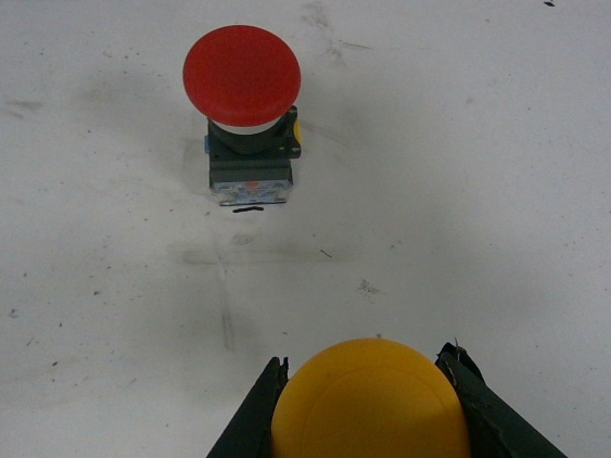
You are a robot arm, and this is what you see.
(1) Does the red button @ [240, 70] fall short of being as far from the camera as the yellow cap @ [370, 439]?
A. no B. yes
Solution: A
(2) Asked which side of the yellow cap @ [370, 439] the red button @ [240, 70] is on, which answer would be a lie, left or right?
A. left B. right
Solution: B
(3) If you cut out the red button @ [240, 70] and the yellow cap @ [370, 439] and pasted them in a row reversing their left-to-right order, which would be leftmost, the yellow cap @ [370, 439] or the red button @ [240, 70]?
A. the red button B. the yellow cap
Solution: B
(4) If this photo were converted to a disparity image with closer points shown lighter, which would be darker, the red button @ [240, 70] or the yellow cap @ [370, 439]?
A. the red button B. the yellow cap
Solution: A
